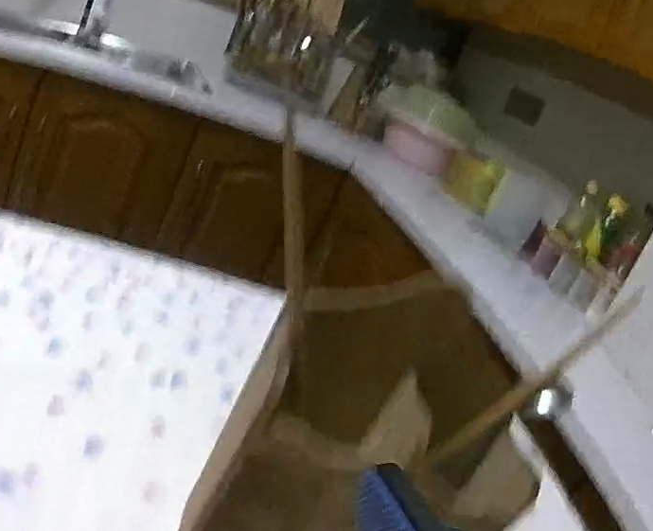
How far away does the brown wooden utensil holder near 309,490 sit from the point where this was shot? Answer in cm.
24.3 centimetres.
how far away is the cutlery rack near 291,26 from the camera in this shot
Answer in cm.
149.8 centimetres.
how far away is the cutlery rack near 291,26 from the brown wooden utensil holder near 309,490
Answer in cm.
145.8 centimetres.
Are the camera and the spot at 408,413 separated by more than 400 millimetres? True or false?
False.
